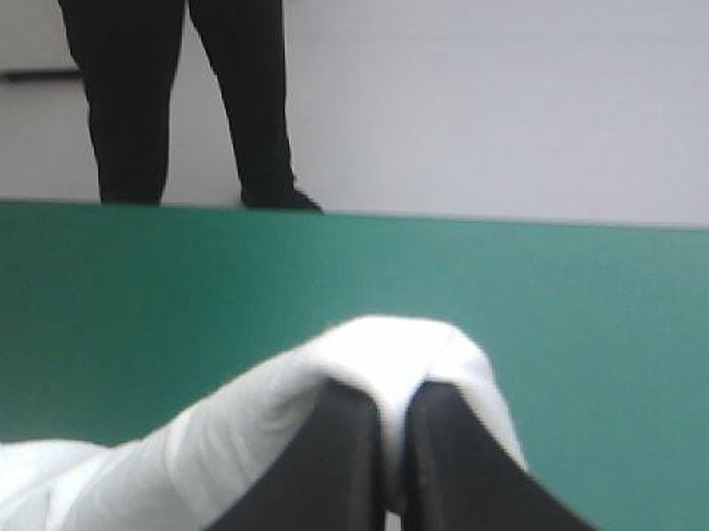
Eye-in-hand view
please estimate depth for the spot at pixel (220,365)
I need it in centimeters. 67.6 centimeters.
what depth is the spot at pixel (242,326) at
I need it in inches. 27.7 inches.
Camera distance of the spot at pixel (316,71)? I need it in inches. 79.7 inches.
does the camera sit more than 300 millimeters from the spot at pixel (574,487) Yep.
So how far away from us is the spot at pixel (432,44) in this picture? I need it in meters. 2.093 meters.
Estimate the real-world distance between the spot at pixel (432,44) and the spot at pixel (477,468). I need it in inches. 83.9 inches.
